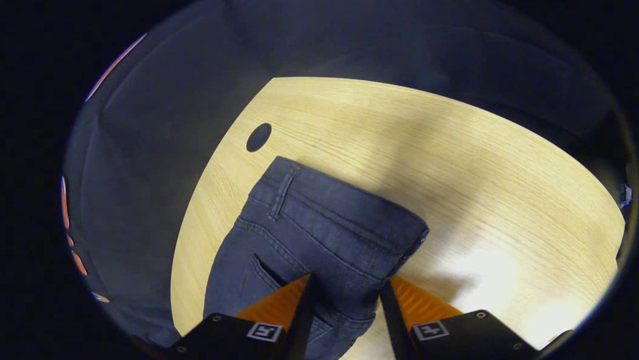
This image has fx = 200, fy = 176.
Find the real distance, not the image one, between point (x=234, y=319) and point (x=390, y=118).
A) 16.1 cm
B) 22.7 cm
B)
Please determine whether point (x=487, y=91) is closer to the camera than point (x=475, y=151).
A) Yes
B) No
B)
the depth at point (x=394, y=265)?
A) 11.5 cm
B) 20.6 cm
A)
Please tell me the depth of point (x=390, y=118) as seen from the camera.
A) 38.7 cm
B) 162.3 cm
C) 18.9 cm
D) 79.3 cm
C)
What's the camera's distance to point (x=403, y=66)?
A) 105.8 cm
B) 68.9 cm
C) 44.9 cm
D) 162.3 cm
C)
Say the depth of point (x=412, y=302).
A) 3.5 cm
B) 1.6 cm
C) 7.7 cm
C)
i need the depth for point (x=234, y=319)
A) 13.2 cm
B) 6.1 cm
C) 1.3 cm
D) 2.8 cm
B)
Roughly how far is point (x=394, y=265) from point (x=412, y=302) in the actual scene?
A) 7.5 cm
B) 3.9 cm
C) 14.4 cm
D) 2.0 cm
B)
